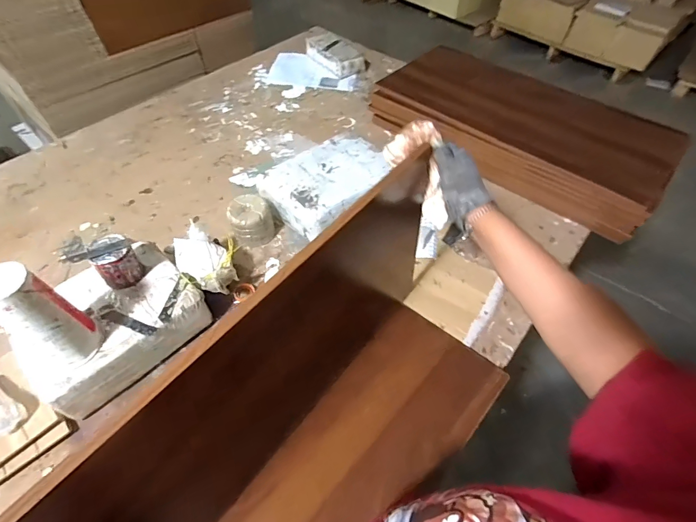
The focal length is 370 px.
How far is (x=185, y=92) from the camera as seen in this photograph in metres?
1.226

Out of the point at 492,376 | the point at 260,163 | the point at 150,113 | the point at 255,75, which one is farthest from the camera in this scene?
the point at 255,75

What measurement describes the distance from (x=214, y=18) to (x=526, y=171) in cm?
181.9

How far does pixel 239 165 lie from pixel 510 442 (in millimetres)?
1354

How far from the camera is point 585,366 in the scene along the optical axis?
384 millimetres

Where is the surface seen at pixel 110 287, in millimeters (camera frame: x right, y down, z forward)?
(-413, 46, 653)

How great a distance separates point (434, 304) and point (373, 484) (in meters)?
0.344

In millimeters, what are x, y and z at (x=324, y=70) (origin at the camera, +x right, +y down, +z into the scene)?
(-85, -687, 1352)

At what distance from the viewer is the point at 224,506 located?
0.501 m

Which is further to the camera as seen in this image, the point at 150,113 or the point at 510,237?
the point at 150,113

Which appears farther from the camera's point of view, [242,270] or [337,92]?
[337,92]

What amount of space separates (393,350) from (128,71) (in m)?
1.822

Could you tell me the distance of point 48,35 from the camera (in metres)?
1.418

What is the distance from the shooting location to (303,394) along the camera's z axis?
1.901ft

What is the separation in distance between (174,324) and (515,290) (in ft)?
1.764

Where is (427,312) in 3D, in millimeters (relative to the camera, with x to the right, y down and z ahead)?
(156, 101, 732)

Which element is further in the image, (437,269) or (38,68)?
(38,68)

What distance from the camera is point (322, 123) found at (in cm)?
116.2

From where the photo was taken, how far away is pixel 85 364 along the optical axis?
0.578 meters

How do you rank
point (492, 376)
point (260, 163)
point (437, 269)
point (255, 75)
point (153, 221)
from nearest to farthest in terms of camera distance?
point (492, 376)
point (437, 269)
point (153, 221)
point (260, 163)
point (255, 75)

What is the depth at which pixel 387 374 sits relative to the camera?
616 millimetres

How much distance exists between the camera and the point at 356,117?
118.0cm

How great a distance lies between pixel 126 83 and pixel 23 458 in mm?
1687
